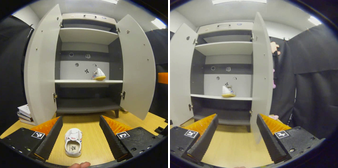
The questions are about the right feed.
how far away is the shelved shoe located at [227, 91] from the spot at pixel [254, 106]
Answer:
19.1 cm
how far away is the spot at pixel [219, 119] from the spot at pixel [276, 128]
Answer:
52.1 cm
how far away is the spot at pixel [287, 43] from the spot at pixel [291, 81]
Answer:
80.5 cm
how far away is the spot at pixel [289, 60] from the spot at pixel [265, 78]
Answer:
107.7 cm
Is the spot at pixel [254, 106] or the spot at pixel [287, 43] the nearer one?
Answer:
the spot at pixel [254, 106]
